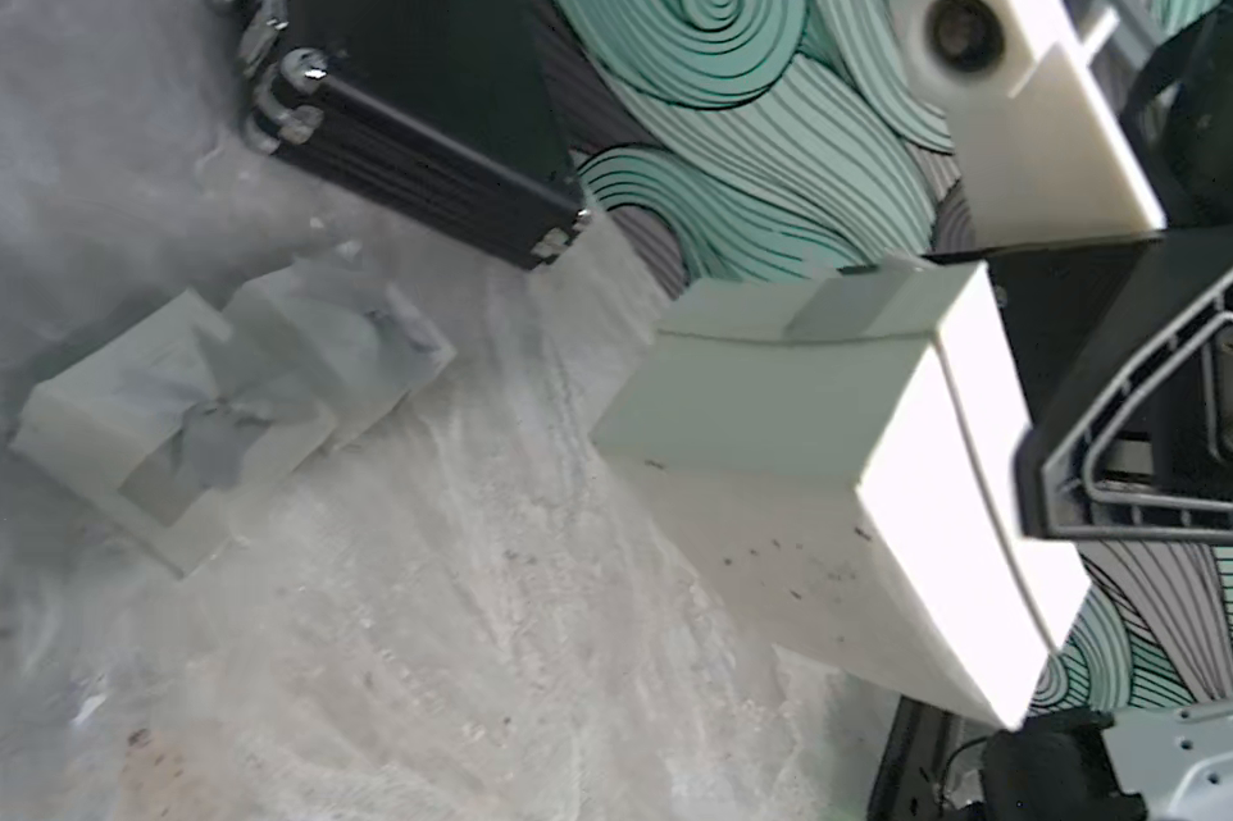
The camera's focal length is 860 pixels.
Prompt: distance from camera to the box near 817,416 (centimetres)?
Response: Approximately 14.9 centimetres.

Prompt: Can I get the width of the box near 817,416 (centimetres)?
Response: Around 10.1 centimetres, I'd say.

